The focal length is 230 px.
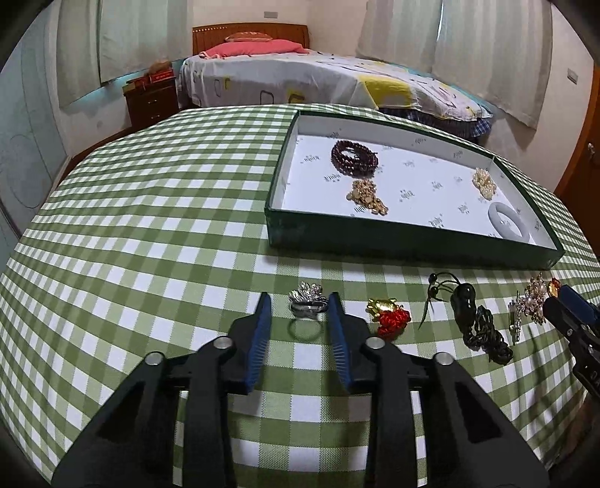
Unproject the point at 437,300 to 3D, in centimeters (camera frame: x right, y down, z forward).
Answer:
(9.3, 4.0, 13.3)

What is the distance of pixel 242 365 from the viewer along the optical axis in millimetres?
69

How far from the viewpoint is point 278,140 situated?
0.906ft

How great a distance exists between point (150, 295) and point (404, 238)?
167 millimetres

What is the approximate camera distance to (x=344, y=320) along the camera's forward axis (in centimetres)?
9.5

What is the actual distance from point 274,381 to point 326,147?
9.75 inches

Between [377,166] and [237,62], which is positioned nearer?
[377,166]

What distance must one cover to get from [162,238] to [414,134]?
324 mm

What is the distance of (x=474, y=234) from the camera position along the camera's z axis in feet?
0.413

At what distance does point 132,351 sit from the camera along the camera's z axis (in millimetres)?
98

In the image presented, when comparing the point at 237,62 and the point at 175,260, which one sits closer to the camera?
the point at 175,260

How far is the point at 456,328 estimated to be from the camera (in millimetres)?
119

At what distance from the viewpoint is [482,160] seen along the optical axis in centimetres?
26.9

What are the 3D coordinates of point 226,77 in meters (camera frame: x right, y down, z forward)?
(-0.365, -0.813, 0.884)

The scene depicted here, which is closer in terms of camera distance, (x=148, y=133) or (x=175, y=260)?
(x=175, y=260)

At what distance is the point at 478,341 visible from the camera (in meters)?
0.105

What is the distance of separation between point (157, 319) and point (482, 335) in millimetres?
205
